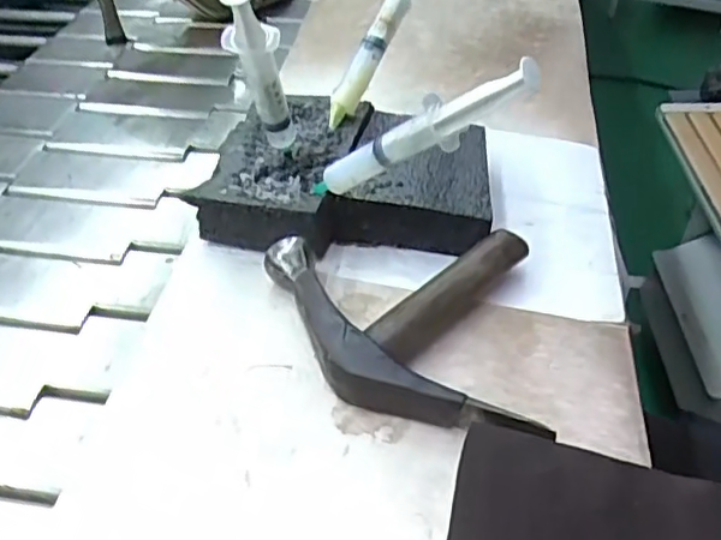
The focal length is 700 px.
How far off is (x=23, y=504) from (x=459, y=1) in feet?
1.780

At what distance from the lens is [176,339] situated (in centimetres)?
39.7

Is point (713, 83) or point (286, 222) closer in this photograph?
point (286, 222)

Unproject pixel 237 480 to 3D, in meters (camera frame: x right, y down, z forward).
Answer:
(-0.053, 0.090, 0.298)

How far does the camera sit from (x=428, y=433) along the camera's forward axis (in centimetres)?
31.7

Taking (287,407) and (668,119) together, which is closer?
(287,407)

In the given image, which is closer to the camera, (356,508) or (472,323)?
(356,508)

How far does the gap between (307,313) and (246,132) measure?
15.0 centimetres

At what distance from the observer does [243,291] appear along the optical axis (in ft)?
1.281

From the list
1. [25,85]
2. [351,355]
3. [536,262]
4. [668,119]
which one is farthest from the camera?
[668,119]

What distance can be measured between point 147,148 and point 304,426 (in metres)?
0.372

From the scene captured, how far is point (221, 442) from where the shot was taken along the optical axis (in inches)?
12.24

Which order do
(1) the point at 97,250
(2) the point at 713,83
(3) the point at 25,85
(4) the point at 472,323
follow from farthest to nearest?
(2) the point at 713,83
(3) the point at 25,85
(1) the point at 97,250
(4) the point at 472,323

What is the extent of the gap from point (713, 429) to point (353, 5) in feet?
1.599

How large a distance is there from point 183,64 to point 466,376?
50.6 centimetres

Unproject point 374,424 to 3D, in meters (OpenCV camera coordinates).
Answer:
(0.006, 0.071, 0.319)

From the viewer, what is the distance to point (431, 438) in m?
0.315

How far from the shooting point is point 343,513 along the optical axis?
11.35 inches

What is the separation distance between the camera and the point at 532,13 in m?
0.636

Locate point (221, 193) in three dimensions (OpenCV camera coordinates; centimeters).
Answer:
(-7.8, -4.3, 39.1)

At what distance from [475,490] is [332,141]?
233 millimetres

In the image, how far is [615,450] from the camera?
0.309 m

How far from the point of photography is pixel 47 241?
1.650ft
